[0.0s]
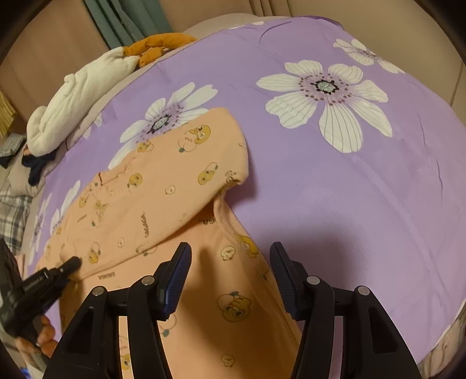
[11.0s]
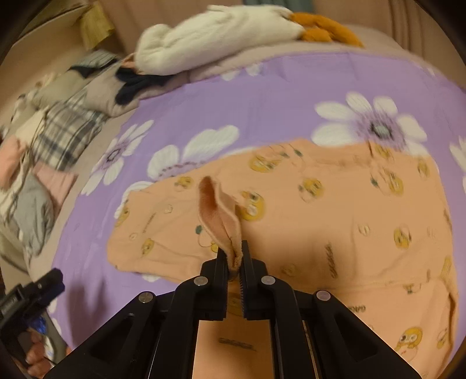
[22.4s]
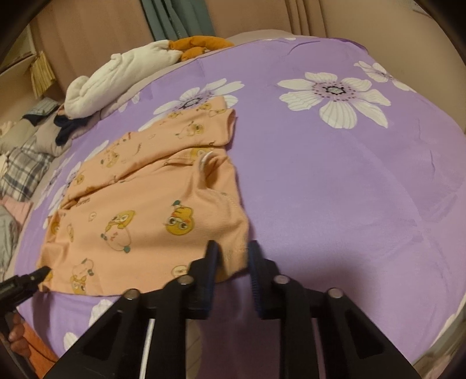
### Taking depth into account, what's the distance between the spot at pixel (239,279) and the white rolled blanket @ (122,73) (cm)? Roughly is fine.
76

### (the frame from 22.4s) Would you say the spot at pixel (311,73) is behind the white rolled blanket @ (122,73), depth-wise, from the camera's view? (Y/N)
N

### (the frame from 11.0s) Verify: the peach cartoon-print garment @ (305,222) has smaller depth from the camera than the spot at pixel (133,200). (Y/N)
Y

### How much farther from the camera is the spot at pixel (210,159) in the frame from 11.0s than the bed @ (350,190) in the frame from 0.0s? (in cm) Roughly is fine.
12

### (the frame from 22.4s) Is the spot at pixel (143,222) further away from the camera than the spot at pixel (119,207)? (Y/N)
N

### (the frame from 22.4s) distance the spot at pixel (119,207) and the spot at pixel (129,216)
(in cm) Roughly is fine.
3

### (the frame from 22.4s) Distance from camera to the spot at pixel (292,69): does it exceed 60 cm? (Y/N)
N

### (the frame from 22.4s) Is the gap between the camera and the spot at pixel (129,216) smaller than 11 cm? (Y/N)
N

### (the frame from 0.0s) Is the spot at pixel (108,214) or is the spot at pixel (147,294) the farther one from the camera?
spot at pixel (108,214)

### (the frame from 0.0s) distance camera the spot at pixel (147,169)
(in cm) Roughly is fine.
22

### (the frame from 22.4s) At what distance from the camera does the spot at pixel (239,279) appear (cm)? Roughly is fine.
11

